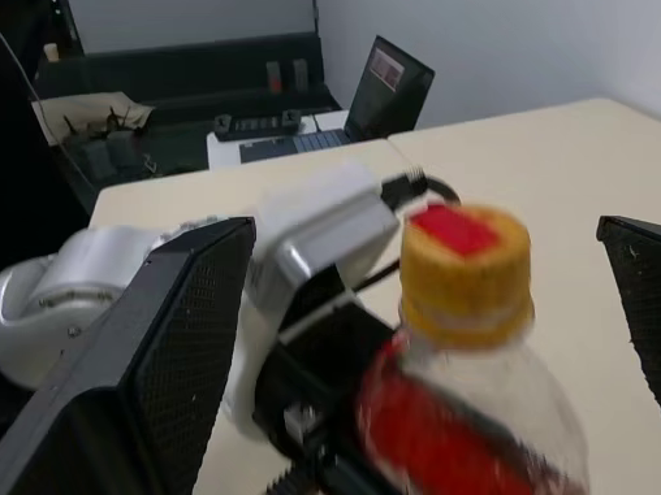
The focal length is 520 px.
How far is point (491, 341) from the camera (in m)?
0.099
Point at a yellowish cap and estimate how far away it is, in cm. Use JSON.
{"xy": [466, 299], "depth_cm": 9.3}
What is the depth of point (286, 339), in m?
0.158
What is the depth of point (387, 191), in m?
0.159
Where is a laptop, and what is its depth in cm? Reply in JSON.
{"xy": [394, 86], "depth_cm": 91.6}
